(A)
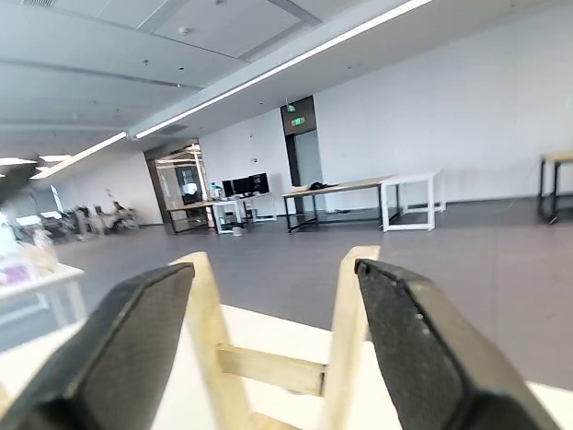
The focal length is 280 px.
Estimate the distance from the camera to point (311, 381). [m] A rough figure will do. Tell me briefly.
About 0.17 metres.
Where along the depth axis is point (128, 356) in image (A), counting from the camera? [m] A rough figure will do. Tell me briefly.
Maybe 0.06 metres.
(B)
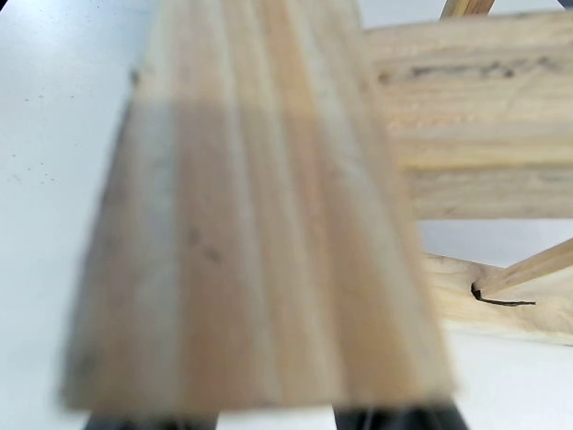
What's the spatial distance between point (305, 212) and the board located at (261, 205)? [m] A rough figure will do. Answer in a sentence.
My estimate is 0.01 metres.
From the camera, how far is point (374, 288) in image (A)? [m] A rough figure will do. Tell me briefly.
Estimated at 0.08 metres.
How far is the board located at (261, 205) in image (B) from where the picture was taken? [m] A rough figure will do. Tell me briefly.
0.06 metres, roughly.
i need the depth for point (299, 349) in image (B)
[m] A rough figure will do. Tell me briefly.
About 0.05 metres.
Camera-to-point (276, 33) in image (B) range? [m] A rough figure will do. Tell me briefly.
0.09 metres or so.
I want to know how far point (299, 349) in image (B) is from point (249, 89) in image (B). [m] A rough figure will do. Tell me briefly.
roughly 0.07 metres
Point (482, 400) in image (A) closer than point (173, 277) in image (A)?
Yes.
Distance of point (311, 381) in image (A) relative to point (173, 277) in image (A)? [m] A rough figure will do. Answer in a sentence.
My estimate is 0.13 metres.
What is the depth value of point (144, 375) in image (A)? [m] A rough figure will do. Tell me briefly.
Roughly 0.06 metres.
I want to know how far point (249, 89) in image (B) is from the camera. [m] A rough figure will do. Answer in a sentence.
That's 0.08 metres.
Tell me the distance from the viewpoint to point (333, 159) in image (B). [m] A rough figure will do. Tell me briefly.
0.07 metres, roughly.
